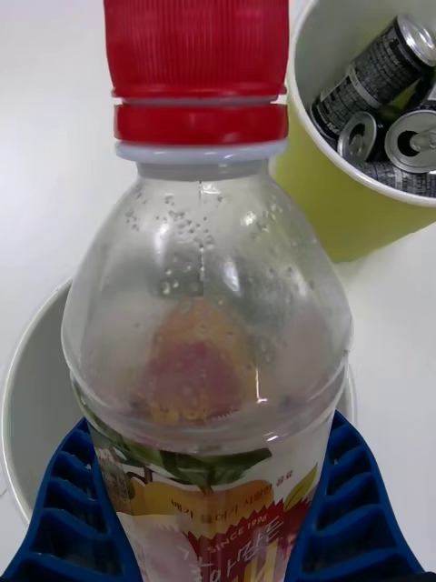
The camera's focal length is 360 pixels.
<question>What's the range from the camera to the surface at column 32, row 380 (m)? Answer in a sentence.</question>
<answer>The surface at column 32, row 380 lies at roughly 0.230 meters from the camera.</answer>
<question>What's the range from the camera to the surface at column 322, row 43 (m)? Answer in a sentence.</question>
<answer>The surface at column 322, row 43 lies at roughly 0.298 meters from the camera.</answer>
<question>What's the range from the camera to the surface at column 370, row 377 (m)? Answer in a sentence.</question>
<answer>The surface at column 370, row 377 lies at roughly 0.427 meters from the camera.</answer>
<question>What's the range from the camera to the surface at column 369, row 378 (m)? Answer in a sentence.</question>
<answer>The surface at column 369, row 378 lies at roughly 0.427 meters from the camera.</answer>
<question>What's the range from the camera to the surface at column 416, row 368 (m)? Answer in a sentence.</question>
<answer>The surface at column 416, row 368 lies at roughly 0.429 meters from the camera.</answer>
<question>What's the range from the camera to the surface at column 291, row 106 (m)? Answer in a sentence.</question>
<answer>The surface at column 291, row 106 lies at roughly 0.257 meters from the camera.</answer>
